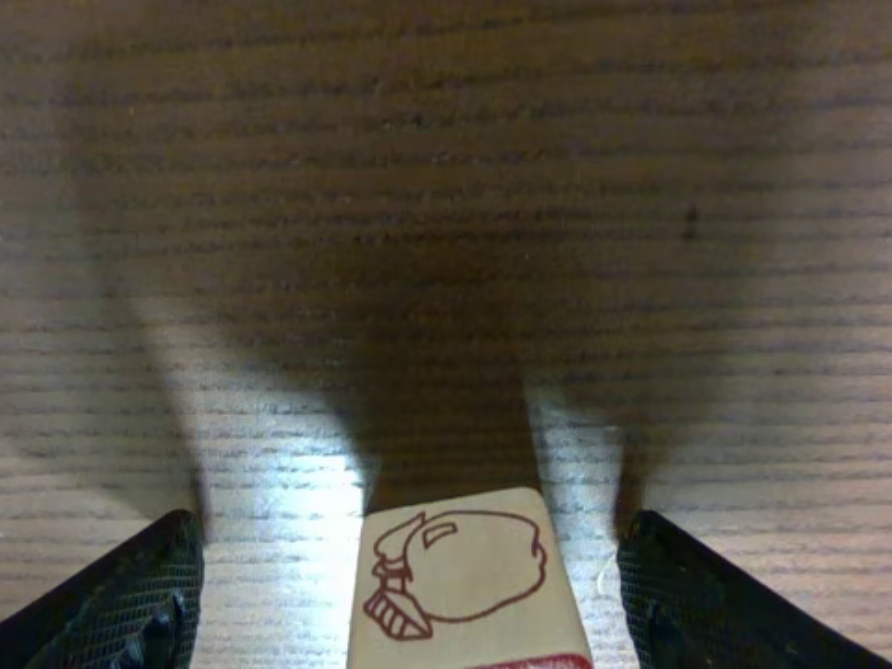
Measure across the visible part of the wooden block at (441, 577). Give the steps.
Actual size ~ 2.8 cm
Opposite edges: (358, 577), (568, 579)
Apparent size = sqrt((568 - 358)**2 + (579 - 577)**2) = 210 px
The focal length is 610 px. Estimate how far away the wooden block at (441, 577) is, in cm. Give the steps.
Distance from the camera = focal length * actual size / apparent size = 610 * 2.8 / 210 = 8.1 cm
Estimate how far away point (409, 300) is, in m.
0.081
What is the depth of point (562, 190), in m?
0.075
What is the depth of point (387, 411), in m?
0.088
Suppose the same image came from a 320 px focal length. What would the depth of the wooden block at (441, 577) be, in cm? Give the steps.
Distance from the camera = focal length * actual size / apparent size = 320 * 2.8 / 210 = 4.3 cm
